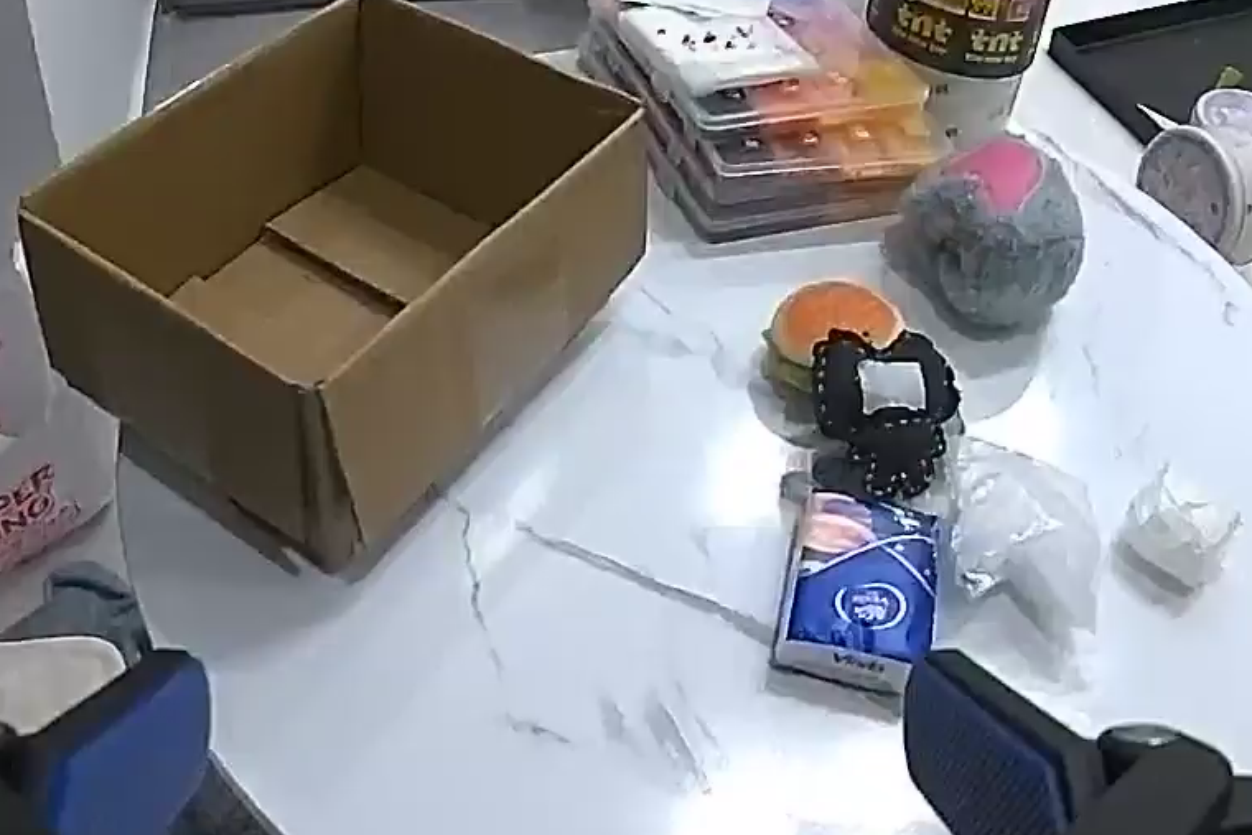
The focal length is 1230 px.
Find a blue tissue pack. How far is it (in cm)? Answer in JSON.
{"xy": [864, 570], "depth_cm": 42.0}
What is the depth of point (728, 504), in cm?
46.8
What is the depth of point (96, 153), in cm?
43.9
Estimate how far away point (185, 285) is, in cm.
51.5
